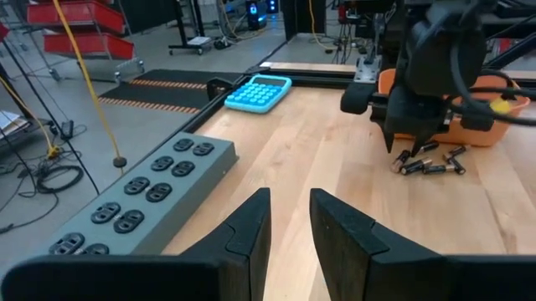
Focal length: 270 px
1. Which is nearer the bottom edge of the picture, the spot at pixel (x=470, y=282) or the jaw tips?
the spot at pixel (x=470, y=282)
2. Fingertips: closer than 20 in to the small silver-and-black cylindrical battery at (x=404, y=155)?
yes
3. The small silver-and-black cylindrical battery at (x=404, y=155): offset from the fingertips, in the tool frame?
right: 7.7 in, down: 3.5 in, forward: 11.5 in
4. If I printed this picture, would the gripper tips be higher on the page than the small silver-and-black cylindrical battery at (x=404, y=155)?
no
